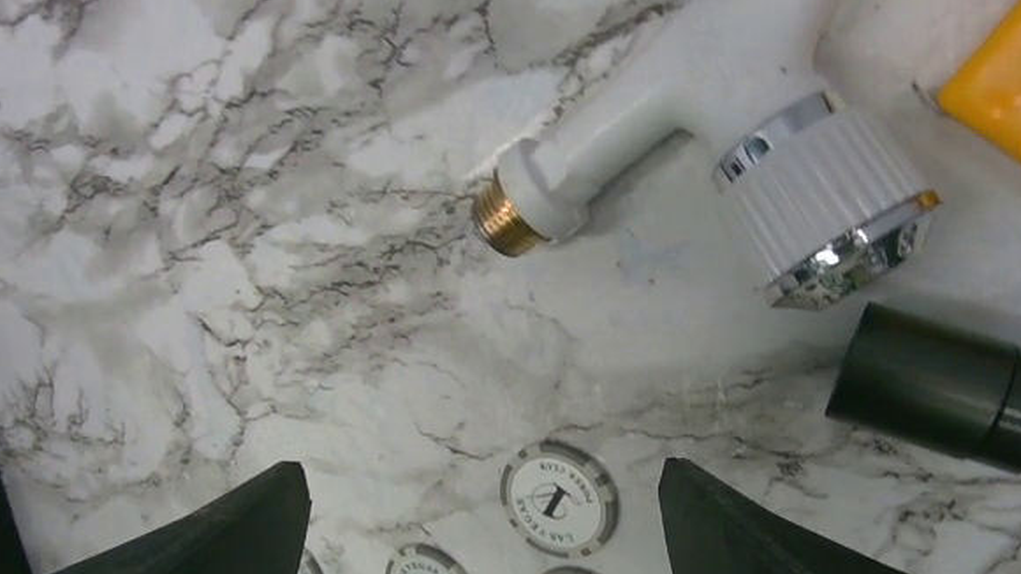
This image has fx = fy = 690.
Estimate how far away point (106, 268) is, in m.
0.300
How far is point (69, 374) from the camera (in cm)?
34.0
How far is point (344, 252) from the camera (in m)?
0.235
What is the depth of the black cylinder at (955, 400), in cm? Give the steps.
Real size ≈ 2.5 cm
Endpoints: (940, 450), (976, 334)
Size in pixels = √((976 - 940)² + (450 - 334)²) = 121 px
Distance = focal length · real size / size in pixels = 690 · 2.5 / 121 = 14.3 cm
